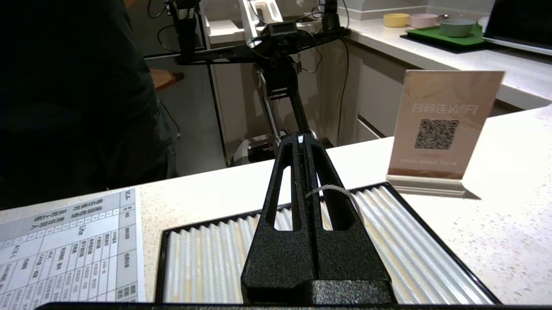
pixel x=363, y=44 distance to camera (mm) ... 1225
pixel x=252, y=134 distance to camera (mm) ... 1797
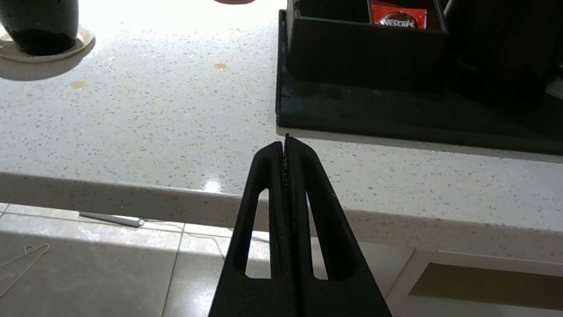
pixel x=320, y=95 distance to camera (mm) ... 386
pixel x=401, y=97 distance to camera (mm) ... 400
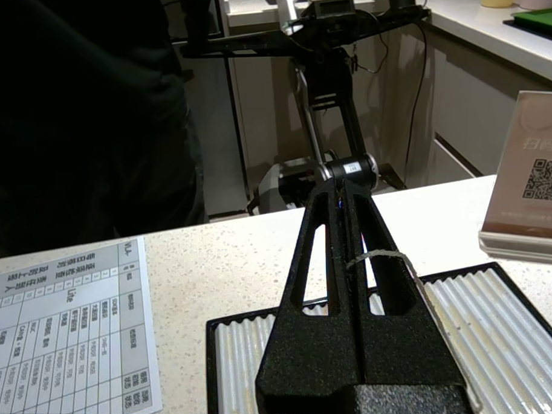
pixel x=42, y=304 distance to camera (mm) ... 383
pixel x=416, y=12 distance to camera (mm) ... 1201
